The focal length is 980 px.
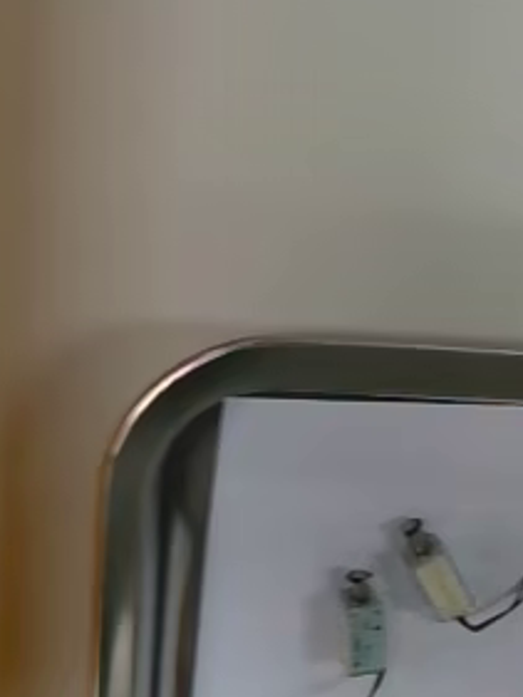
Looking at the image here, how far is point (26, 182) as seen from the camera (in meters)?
0.229

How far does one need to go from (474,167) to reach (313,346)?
0.217 feet

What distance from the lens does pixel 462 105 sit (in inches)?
9.41

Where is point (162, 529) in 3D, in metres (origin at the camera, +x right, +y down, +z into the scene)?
(-0.024, 0.044, 0.236)

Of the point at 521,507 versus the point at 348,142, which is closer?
the point at 348,142

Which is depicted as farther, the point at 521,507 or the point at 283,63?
the point at 521,507

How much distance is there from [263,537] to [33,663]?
7.1 centimetres

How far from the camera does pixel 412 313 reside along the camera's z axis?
0.250 metres

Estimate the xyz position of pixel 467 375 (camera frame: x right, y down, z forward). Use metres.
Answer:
(0.047, 0.006, 0.224)

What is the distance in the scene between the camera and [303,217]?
9.45 inches

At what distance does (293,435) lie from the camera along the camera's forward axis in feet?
0.809

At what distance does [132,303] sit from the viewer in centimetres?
23.9

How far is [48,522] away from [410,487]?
3.72 inches

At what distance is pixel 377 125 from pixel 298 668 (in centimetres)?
14.6

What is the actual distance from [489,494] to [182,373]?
97 millimetres

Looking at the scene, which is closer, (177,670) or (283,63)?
(283,63)

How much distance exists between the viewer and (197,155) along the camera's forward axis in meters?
0.233

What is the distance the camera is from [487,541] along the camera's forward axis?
0.265 metres

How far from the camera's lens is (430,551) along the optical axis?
0.854 feet

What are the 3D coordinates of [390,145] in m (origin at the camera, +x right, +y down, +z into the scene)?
(0.032, -0.050, 0.239)

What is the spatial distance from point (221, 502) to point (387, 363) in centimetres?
6.0
